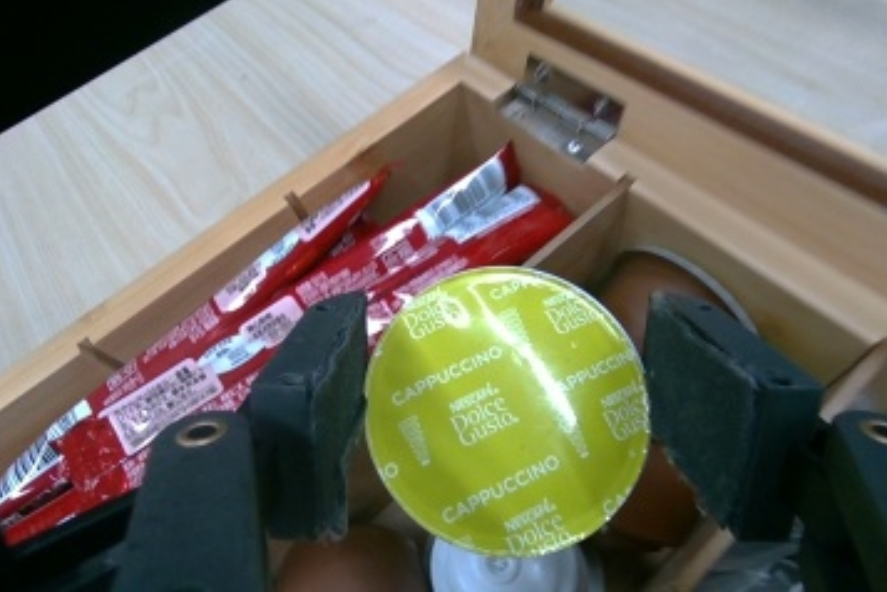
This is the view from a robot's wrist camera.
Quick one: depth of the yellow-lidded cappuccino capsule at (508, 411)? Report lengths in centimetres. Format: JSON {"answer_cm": 8.5}
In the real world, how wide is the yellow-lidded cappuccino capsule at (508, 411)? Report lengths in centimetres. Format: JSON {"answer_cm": 4.5}
